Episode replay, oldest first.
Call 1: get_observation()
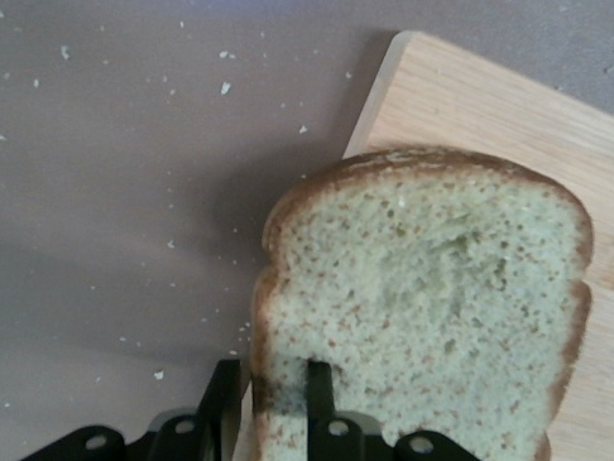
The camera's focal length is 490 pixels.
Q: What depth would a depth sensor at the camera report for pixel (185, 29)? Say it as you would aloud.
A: fourteen centimetres
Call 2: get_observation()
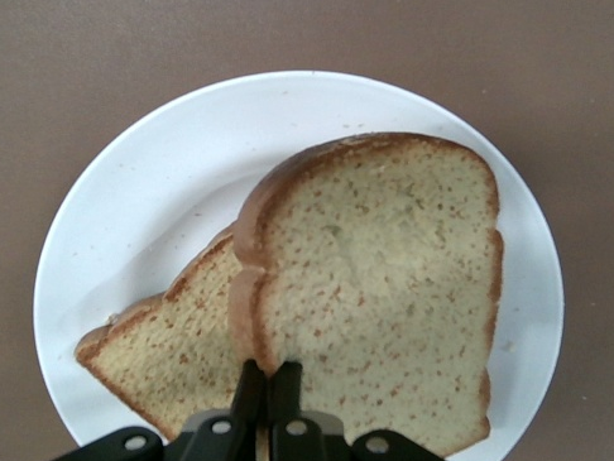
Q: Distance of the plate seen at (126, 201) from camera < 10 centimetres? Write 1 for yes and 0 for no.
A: 0
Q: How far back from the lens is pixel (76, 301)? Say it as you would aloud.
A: twenty-one centimetres
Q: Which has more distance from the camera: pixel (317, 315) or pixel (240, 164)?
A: pixel (240, 164)
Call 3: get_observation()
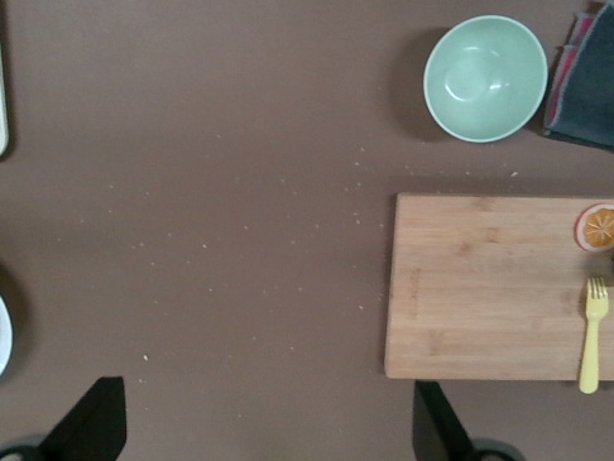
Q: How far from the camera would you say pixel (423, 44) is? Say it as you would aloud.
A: fifty-one centimetres
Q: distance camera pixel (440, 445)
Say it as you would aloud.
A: twelve centimetres
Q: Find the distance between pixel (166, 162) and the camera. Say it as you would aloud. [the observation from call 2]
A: nineteen centimetres
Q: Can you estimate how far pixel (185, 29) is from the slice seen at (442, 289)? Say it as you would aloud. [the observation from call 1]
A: eleven centimetres
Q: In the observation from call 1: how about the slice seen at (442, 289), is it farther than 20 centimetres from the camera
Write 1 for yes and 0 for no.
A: 0
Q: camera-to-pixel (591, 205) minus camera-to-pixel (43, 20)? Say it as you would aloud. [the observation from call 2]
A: three centimetres
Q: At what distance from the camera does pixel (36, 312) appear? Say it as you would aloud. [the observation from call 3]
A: sixty-one centimetres
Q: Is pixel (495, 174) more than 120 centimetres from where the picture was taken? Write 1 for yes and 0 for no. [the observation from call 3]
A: 0
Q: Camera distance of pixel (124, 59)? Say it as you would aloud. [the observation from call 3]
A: fifty-two centimetres
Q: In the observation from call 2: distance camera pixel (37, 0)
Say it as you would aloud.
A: twenty centimetres
